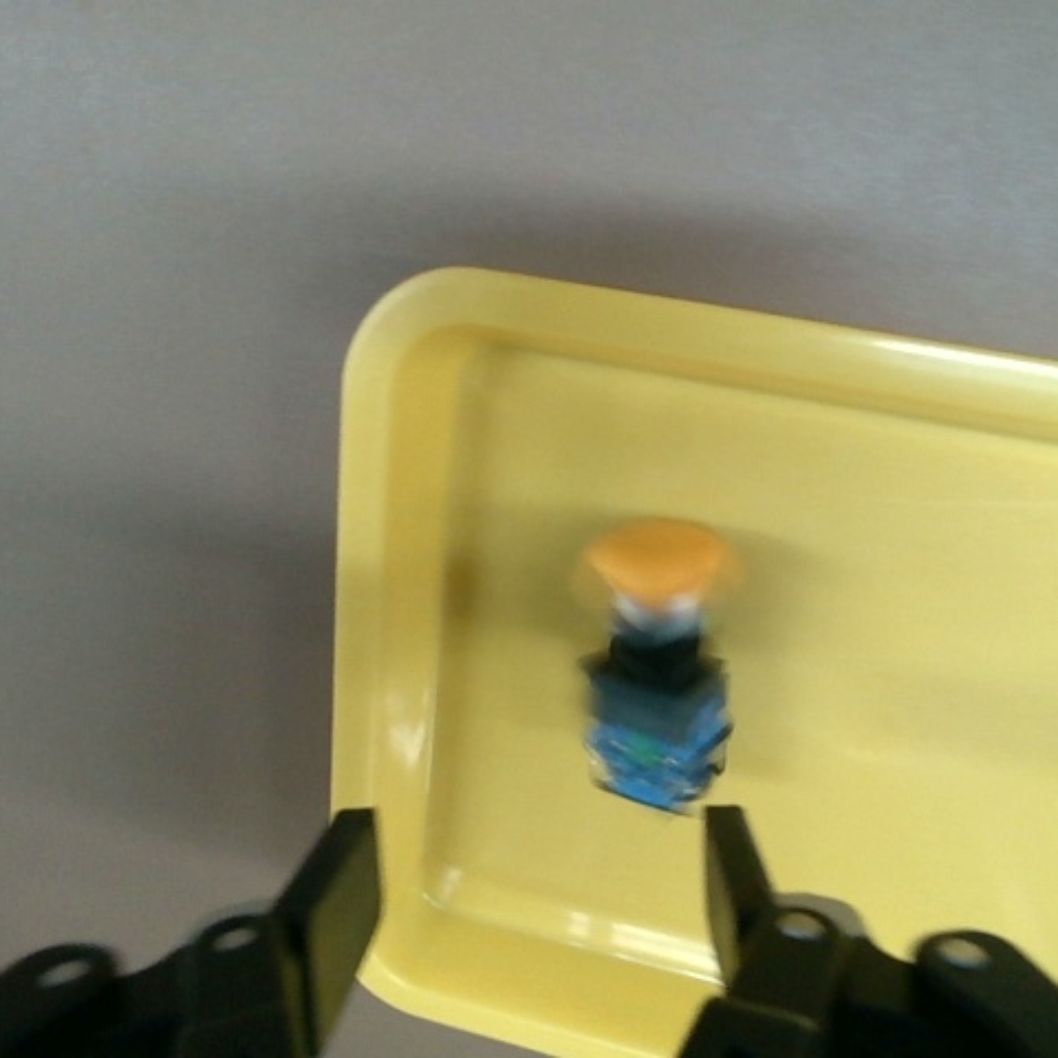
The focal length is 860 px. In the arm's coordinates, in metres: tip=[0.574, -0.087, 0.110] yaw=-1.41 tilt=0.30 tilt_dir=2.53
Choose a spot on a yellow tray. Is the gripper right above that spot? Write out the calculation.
Yellow tray: pixel (1010, 627)
Spot straight below the gripper: (612, 660)
Gap right in the image ≈ 0.110 m
Gap up in the image ≈ 0.003 m
Image right, in the arm's axes = (cos(yaw), sin(yaw)) = (cos(-1.41), sin(-1.41)) = (0.160, -0.987)
Image up, in the arm's axes = (-sin(yaw), cos(yaw)) = (0.987, 0.160)
Move = gap right × image right + gap up × image up = 0.110 × (0.160, -0.987) + 0.003 × (0.987, 0.160) = (0.021, -0.108) m
Goal = tip + move = (0.574, -0.087) + (0.021, -0.108) = (0.595, -0.195) m
Length of the move = √(0.021² + (-0.108)²) = 0.110 m
Lined up (within 0.02 m)? 0.110 ≥ 0.02, so no
